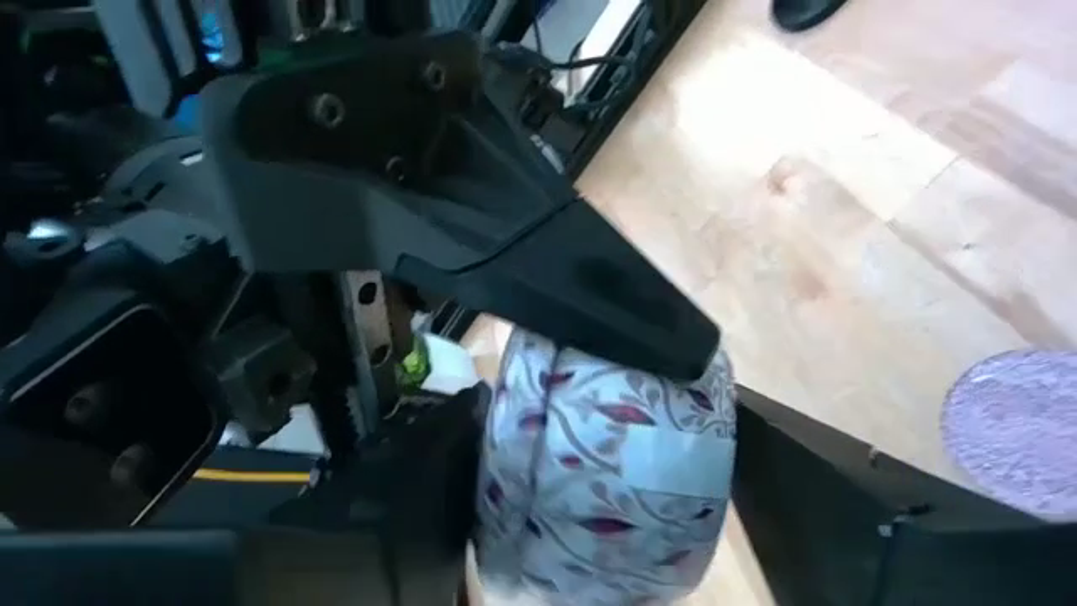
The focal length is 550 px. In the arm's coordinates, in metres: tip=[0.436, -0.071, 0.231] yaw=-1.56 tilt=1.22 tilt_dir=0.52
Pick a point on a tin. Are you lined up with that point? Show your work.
Tin: at (608, 463)
Spot straight below the gripper: (1020, 549)
Error right in the picture: about 0.018 m, after correcting for the viewing angle (in raw pixels, the point is left of the landing spot)
Error up in the picture: about -0.020 m, after correcting for the viewing angle (in raw pixels, the point is above the landing spot)
Picture right, in the arm's axes = (cos(yaw), sin(yaw)) = (cos(-1.56), sin(-1.56)) = (0.011, -1.000)
Picture up, in the arm's axes = (-sin(yaw), cos(yaw)) = (1.000, 0.011)
Move = error right * picture right + error up * picture up = 0.018 * (0.011, -1.000) + (-0.020) * (1.000, 0.011) = (-0.020, -0.018) m
Target = tip + move = (0.436, -0.071) + (-0.020, -0.018) = (0.416, -0.089) m
Length of the move = sqrt((-0.020)^2 + (-0.018)^2) = 0.027 m
Lined up (within 0.02 m)? 0.027 >= 0.02, so no
